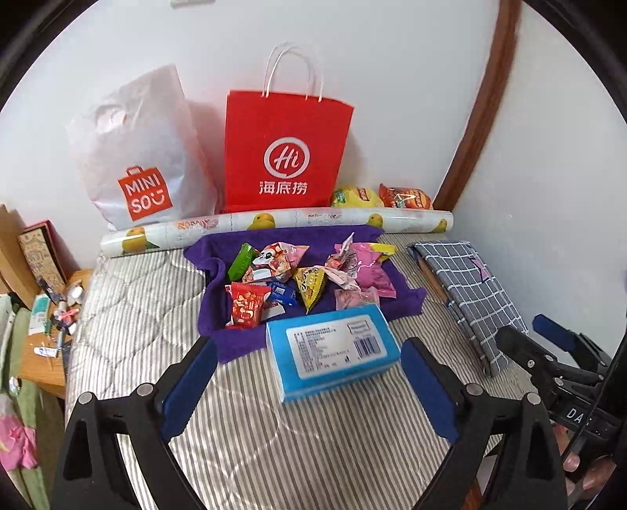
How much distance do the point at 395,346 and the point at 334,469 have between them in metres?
0.174

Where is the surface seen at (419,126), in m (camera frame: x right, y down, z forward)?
(0.303, -0.397, 0.520)

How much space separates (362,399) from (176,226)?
0.406 meters

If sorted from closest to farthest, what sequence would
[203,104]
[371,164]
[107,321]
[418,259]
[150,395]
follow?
1. [150,395]
2. [107,321]
3. [203,104]
4. [418,259]
5. [371,164]

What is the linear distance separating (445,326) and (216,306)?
1.297ft

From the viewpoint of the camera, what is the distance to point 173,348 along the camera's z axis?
0.284 m

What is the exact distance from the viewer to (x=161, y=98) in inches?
9.01

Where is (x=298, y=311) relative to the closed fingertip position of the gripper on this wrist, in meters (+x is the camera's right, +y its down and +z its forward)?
(-0.016, 0.025, 0.231)

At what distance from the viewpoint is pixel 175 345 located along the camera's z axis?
0.289 meters

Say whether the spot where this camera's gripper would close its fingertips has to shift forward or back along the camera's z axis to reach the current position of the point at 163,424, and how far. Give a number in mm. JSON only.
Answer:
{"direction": "back", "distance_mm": 74}

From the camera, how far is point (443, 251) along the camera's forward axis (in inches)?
19.96

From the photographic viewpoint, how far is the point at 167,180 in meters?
0.334

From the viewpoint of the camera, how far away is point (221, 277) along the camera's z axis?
1.148 ft

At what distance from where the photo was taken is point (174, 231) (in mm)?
375

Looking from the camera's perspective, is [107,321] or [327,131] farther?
[327,131]

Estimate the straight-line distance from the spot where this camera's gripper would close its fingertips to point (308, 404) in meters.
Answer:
0.190

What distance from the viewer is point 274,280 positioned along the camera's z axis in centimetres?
36.1

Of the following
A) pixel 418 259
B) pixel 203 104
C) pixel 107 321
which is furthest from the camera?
pixel 418 259

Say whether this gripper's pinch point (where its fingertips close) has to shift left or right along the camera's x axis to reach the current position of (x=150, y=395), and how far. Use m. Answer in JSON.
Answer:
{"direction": "left", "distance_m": 0.055}

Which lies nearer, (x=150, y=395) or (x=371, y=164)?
(x=150, y=395)

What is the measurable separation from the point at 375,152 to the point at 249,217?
381 millimetres

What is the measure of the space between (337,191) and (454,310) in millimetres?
374

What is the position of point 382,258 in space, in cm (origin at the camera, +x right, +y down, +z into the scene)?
(12.8, -2.4, 40.5)

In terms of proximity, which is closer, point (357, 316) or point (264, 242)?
point (357, 316)

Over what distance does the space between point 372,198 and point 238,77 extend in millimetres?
433

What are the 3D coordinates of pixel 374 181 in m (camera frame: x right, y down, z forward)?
(0.184, -0.257, 0.631)

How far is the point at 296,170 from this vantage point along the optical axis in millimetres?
427
